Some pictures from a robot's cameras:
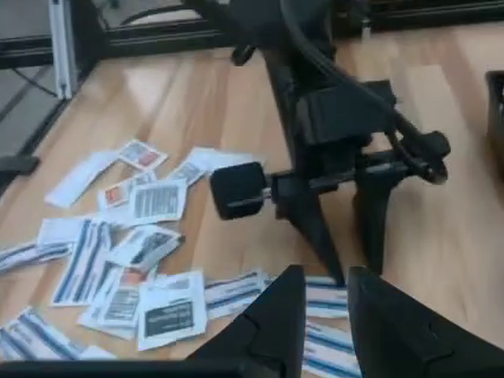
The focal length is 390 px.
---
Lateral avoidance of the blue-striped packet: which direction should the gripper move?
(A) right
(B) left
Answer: A
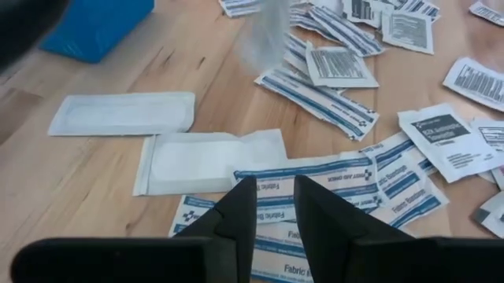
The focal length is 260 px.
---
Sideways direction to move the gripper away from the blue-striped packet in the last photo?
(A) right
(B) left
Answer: B
